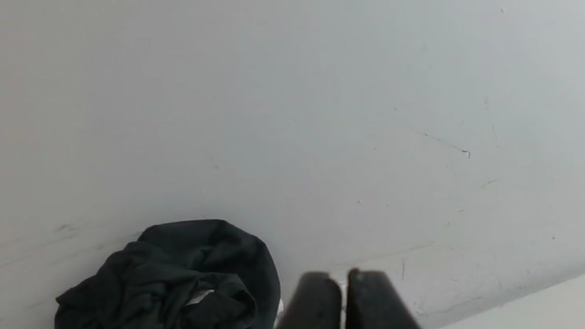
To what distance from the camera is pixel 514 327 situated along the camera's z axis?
0.751 meters

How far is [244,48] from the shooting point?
74.6 cm

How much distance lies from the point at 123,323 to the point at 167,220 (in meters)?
0.124

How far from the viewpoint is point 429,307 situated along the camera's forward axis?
831 mm

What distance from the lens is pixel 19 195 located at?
0.769 m

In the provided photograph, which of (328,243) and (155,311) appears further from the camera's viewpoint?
(328,243)

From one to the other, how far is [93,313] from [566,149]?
54.2 centimetres

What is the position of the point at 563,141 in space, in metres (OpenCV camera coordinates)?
(0.307, -0.026, 0.797)

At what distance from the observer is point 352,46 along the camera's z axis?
2.478 ft

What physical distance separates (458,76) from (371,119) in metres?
0.105

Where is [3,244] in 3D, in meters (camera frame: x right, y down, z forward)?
(-0.305, 0.084, 0.782)

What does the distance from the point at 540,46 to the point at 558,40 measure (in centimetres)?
2.0

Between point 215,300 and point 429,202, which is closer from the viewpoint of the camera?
point 215,300

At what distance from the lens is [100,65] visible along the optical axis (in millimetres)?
738

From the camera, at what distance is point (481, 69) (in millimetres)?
771

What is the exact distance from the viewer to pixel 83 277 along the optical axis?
801mm

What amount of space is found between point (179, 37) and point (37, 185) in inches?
8.49

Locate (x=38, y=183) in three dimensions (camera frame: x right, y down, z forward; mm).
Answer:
(-265, 20, 767)

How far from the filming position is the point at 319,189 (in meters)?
0.797

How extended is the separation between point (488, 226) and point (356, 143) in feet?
0.609
